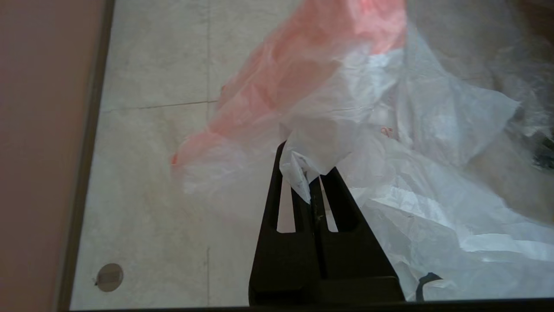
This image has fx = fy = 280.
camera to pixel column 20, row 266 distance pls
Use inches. 21.4 inches
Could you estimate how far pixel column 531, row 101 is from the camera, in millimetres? 640 millimetres
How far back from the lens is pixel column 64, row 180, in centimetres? 66.2 centimetres
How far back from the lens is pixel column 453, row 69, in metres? 0.800 metres
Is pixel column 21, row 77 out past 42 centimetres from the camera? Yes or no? Yes
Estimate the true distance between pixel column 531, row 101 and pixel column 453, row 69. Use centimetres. 21.6 centimetres
